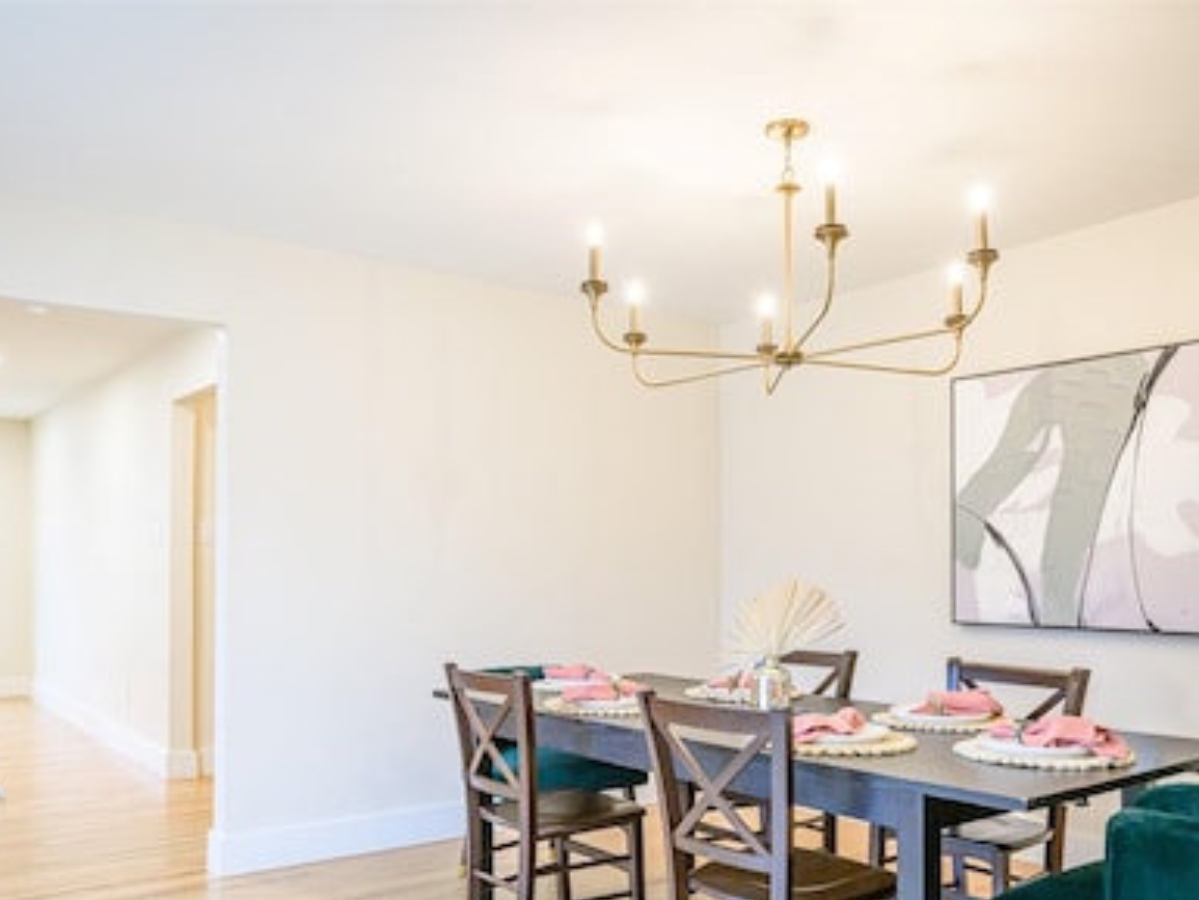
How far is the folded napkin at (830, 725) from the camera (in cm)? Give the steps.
Edges: (794, 729), (867, 720)
Real size ~ 18.0 cm
Size in pixels = sqrt((867 - 794)**2 + (729 - 720)**2) = 74 px
Focal length ~ 1080 px
Distance from the camera = focal length * real size / size in pixels = 1080 * 18.0 / 74 = 262.7 cm
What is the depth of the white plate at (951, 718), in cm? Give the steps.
Edges: (887, 711), (995, 720)
Real size ~ 28.7 cm
Size in pixels = sqrt((995 - 887)**2 + (720 - 711)**2) = 108 px
Distance from the camera = focal length * real size / size in pixels = 1080 * 28.7 / 108 = 287.0 cm
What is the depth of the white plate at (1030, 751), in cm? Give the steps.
Edges: (953, 749), (1091, 749)
Real size ~ 30.1 cm
Size in pixels = 1091 - 953 = 138 px
Distance from the camera = focal length * real size / size in pixels = 1080 * 30.1 / 138 = 235.6 cm
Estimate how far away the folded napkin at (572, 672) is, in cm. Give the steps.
Edges: (543, 672), (607, 672)
Real size ~ 21.2 cm
Size in pixels = 607 - 543 = 64 px
Distance from the camera = focal length * real size / size in pixels = 1080 * 21.2 / 64 = 357.8 cm
